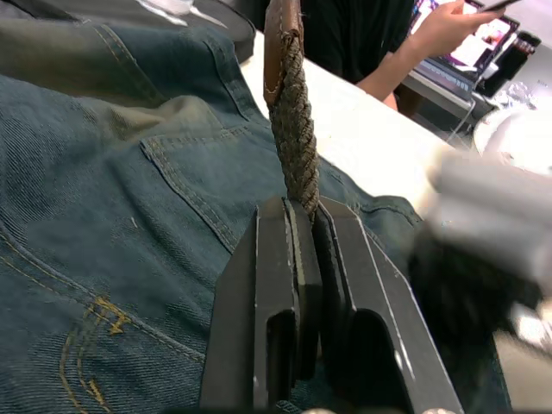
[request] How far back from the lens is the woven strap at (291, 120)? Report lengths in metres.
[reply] 0.086 m
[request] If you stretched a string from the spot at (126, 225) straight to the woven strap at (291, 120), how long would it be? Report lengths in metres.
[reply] 0.120 m
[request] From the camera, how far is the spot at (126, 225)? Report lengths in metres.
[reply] 0.171 m
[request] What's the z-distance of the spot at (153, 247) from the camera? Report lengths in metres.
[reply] 0.169 m
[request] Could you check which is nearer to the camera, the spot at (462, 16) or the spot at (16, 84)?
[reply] The spot at (16, 84)
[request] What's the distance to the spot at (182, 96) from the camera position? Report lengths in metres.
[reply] 0.256 m
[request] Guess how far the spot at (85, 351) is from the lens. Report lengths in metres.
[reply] 0.129 m
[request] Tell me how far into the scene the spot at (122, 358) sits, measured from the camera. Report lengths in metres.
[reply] 0.133 m
